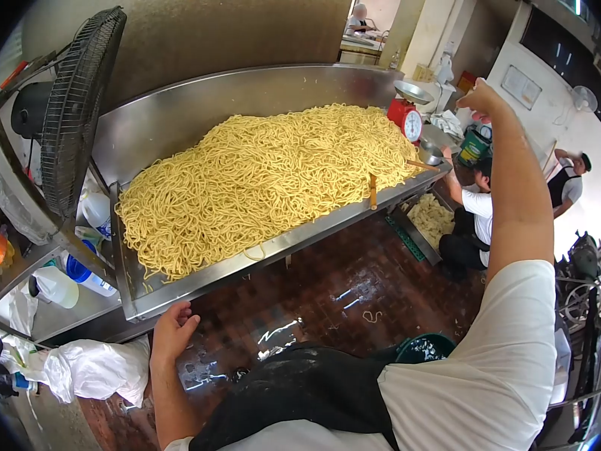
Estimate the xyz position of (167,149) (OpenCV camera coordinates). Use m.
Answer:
(-0.570, -0.326, 0.836)

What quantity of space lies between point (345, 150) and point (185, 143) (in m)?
0.691

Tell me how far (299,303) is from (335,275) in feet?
1.024

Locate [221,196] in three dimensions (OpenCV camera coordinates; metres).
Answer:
(-0.253, -0.094, 0.712)

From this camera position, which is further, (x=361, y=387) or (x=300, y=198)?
(x=300, y=198)

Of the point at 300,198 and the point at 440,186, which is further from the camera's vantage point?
the point at 440,186

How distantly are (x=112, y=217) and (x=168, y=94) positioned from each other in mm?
549

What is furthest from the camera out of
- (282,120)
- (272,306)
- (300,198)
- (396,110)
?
(272,306)

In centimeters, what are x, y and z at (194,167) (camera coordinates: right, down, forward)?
(-35.9, -19.8, 71.1)

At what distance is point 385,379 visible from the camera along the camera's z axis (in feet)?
0.717

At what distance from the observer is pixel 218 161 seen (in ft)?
2.417

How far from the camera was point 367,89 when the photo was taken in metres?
1.161

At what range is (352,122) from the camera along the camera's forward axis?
1043 mm

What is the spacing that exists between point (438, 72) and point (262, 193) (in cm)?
180.8

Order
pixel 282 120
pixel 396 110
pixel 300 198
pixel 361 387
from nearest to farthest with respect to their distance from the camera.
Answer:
1. pixel 361 387
2. pixel 300 198
3. pixel 282 120
4. pixel 396 110

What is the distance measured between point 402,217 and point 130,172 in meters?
1.942

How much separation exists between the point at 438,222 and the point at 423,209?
18.4cm

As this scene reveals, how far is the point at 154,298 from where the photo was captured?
0.561m

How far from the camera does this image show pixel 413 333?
1348 millimetres

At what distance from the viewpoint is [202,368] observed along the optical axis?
1.085 m

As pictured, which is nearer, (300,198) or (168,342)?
(168,342)

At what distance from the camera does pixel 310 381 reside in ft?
0.887

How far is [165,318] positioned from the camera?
1.217 ft
